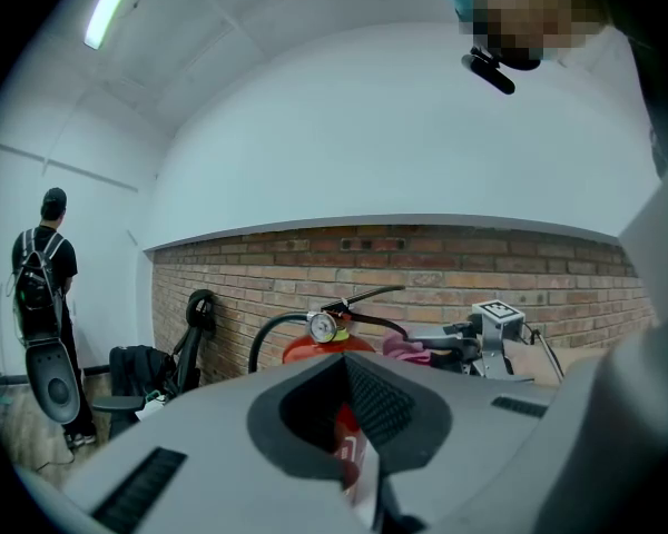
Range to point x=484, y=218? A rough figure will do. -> 355 millimetres.
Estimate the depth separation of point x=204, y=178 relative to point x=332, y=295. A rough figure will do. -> 186 millimetres.
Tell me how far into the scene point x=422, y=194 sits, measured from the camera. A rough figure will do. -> 398 millimetres.
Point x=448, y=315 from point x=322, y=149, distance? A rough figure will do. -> 703 millimetres.
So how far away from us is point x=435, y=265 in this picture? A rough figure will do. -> 505 millimetres.
